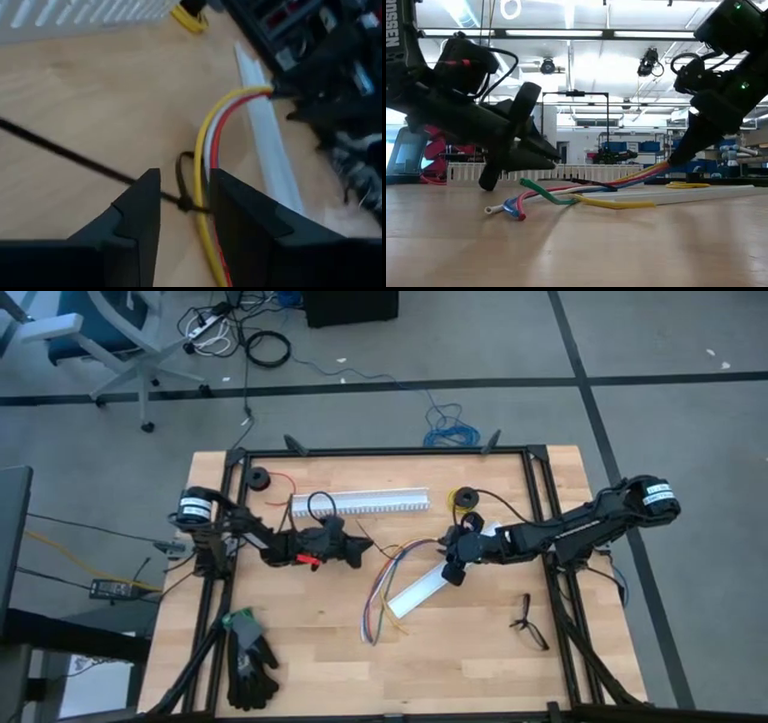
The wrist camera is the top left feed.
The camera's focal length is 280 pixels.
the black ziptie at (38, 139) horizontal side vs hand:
Left
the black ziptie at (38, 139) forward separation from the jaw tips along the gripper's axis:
1 cm
